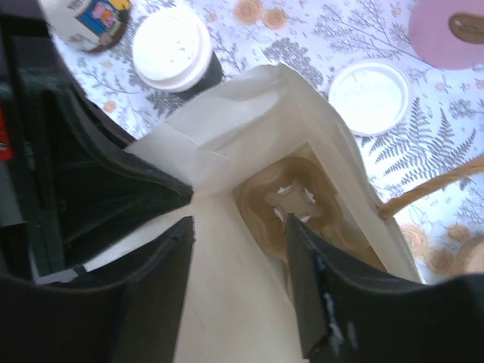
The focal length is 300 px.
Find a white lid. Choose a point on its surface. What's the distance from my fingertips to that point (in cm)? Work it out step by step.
Where the fingertips would meet: at (239, 223), depth ≈ 14.9 cm
White lid: at (370, 91), depth ≈ 35.7 cm
Ahead = object depth - fingertip depth = 35.7 - 14.9 = 20.8 cm
Right of the fingertips ≈ 15.7 cm
Down from the fingertips ≈ -13.2 cm
Distance = sqrt(ahead^2 + right^2 + down^2) = sqrt(20.8^2 + 15.7^2 + (-13.2)^2) = 29.2 cm
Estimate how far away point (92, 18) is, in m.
0.396
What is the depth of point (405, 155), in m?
0.355
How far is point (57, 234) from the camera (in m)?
0.114
